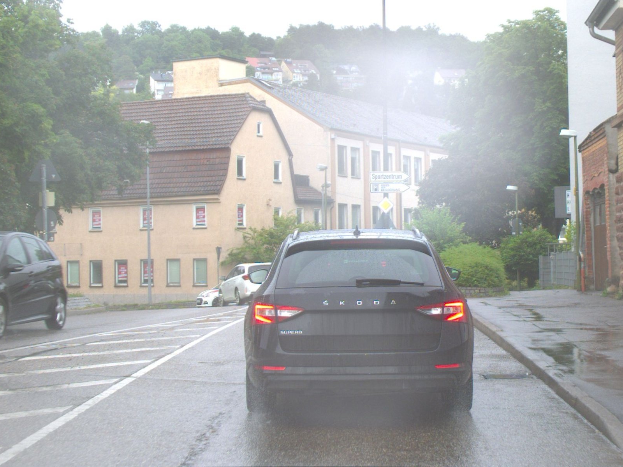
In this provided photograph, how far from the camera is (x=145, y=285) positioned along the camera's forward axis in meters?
75.9

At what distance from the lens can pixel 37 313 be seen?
19820 millimetres

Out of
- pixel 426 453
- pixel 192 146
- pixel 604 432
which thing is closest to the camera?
pixel 426 453

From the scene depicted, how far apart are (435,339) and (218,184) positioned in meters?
64.4

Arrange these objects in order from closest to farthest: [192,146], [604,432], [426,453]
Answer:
[426,453] → [604,432] → [192,146]

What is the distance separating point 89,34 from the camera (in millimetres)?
50794

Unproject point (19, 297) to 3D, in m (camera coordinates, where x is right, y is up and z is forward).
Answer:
(-4.21, -0.91, 19.20)

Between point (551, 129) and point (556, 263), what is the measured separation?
30.4 m

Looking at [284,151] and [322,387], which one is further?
[284,151]

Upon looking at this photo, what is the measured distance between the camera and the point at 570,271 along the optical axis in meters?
43.3

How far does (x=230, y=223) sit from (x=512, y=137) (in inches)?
675

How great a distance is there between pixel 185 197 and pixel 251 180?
3.83 m

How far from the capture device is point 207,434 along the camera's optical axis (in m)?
9.65

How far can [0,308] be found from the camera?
1905 cm

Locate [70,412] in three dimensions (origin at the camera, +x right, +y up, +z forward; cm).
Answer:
(-197, -146, 1093)

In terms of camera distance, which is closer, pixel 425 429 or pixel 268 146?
pixel 425 429

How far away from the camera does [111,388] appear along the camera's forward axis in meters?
12.4

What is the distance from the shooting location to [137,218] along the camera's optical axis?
7623 centimetres

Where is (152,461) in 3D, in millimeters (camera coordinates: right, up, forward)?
(-1028, -1461, 8607)

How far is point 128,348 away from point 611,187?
16.1 m

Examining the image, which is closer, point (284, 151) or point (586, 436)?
point (586, 436)

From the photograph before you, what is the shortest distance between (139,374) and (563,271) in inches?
1277

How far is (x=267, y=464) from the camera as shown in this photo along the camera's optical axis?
8.72 m
